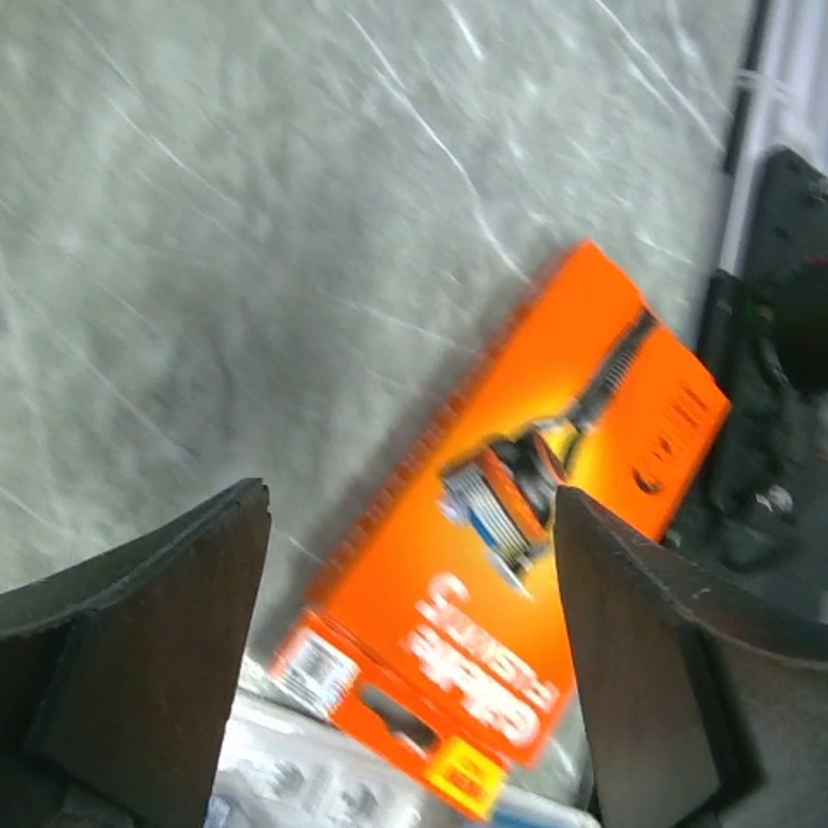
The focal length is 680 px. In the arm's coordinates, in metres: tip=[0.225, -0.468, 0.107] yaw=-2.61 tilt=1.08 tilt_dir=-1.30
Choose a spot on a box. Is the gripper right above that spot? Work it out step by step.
Box: pixel (426, 646)
Spot straight below the gripper: (301, 502)
Error right in the image ≈ 0.038 m
Error up in the image ≈ -0.047 m
Image right, in the arm's axes = (cos(yaw), sin(yaw)) = (cos(-2.61), sin(-2.61)) = (-0.862, -0.507)
Image up, in the arm's axes = (-sin(yaw), cos(yaw)) = (0.507, -0.862)
Move = error right · image right + error up · image up = 0.038 · (-0.862, -0.507) + (-0.047) · (0.507, -0.862) = (-0.057, 0.021) m
Goal = tip + move = (0.225, -0.468) + (-0.057, 0.021) = (0.168, -0.447) m
Distance to move = √((-0.057)² + 0.021²) = 0.061 m
Lined up (within 0.02 m)? 0.061 ≥ 0.02, so no
